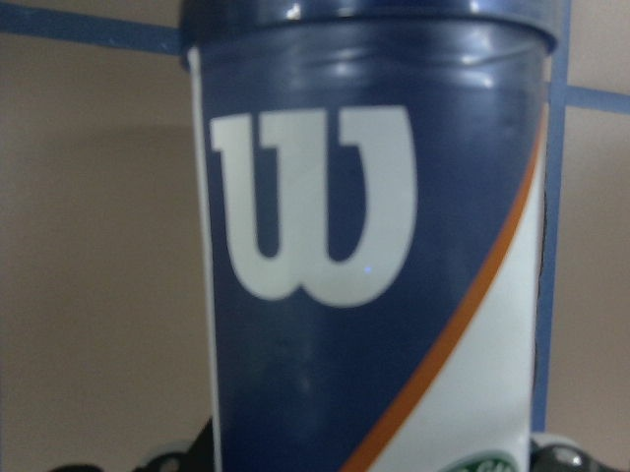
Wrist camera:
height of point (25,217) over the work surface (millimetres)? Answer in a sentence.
Point (25,217) is 0 millimeters above the work surface.
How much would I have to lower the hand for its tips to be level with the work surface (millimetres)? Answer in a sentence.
The tool tip's height over the work surface is 34 millimeters.
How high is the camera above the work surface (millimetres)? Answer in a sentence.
The lens's height over the work surface is 179 millimeters.
